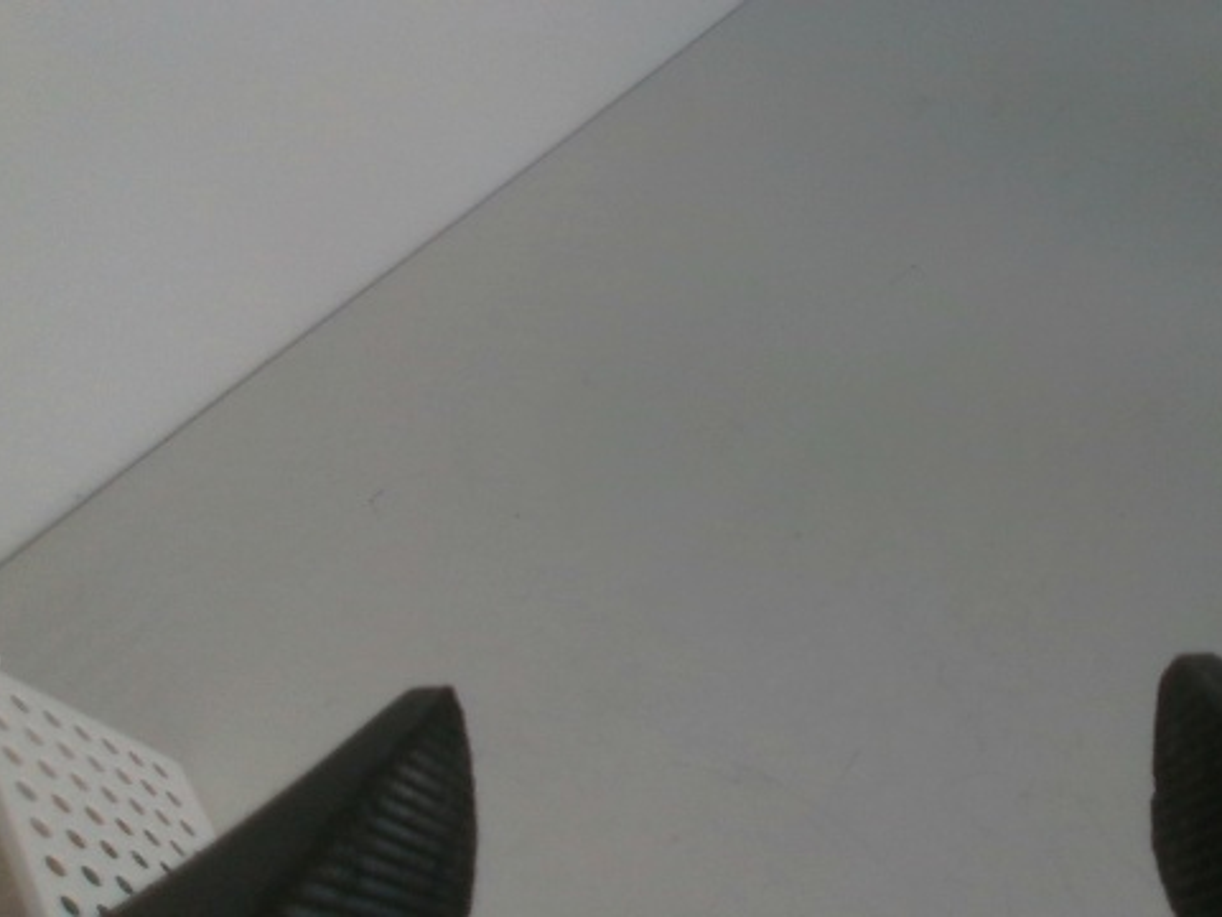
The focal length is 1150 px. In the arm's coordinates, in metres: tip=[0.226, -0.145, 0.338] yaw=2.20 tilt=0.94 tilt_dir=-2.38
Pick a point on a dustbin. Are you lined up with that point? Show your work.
Dustbin: at (72, 803)
Going straight down, the gripper lands: below the picture
Gap right in the picture: about -0.301 m
Gap up in the picture: about 0.079 m
Picture right, in the arm's axes = (cos(yaw), sin(yaw)) = (cos(2.20), sin(2.20)) = (-0.589, 0.808)
Picture up, in the arm's axes = (-sin(yaw), cos(yaw)) = (-0.808, -0.589)
Move = gap right * picture right + gap up * picture up = -0.301 * (-0.589, 0.808) + 0.079 * (-0.808, -0.589) = (0.113, -0.290) m
Target = tip + move = (0.226, -0.145) + (0.113, -0.290) = (0.339, -0.435) m
Distance to move = sqrt(0.113^2 + (-0.290)^2) = 0.311 m
Lined up (within 0.02 m)? 0.311 >= 0.02, so no
